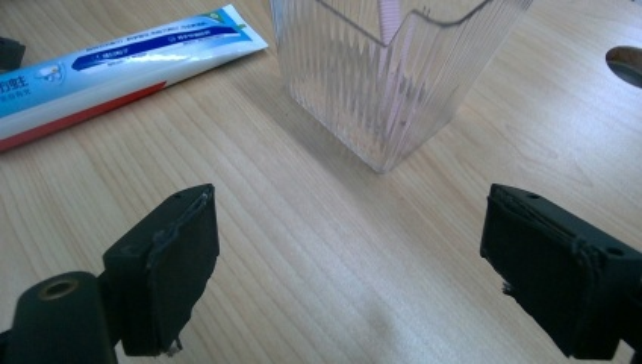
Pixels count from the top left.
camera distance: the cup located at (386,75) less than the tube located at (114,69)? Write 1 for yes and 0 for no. 1
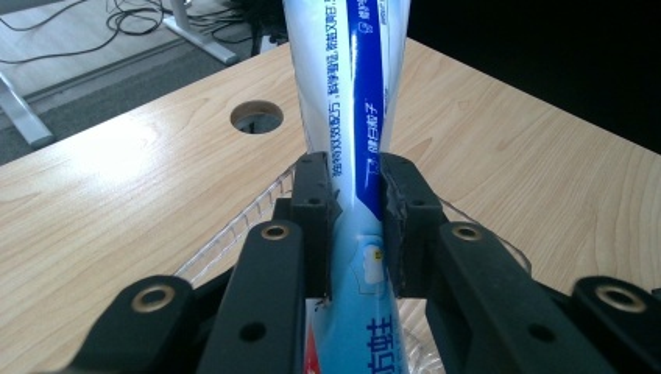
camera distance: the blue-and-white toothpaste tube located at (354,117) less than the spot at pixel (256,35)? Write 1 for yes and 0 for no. 1
